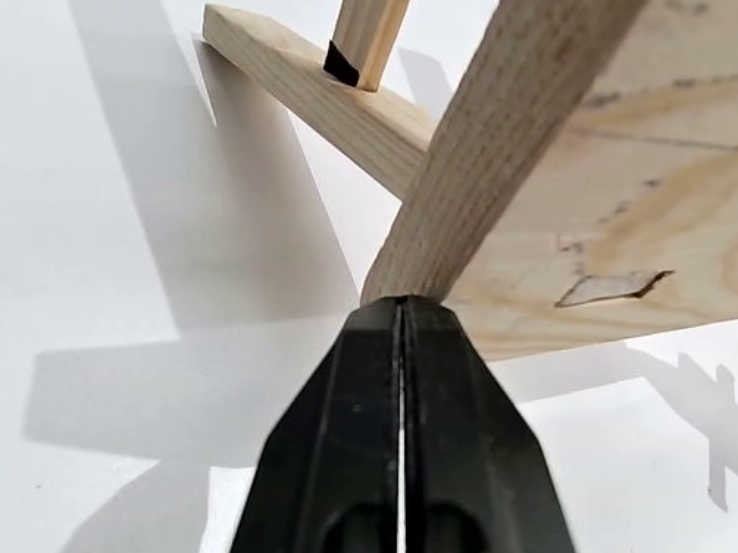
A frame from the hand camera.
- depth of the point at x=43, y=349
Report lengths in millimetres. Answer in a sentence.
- The camera is 139 mm from the point at x=43, y=349.
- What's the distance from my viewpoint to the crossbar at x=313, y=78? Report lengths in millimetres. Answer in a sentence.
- I'd say 176 mm.
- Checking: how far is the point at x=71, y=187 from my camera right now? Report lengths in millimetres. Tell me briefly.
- Roughly 173 mm from the viewpoint.
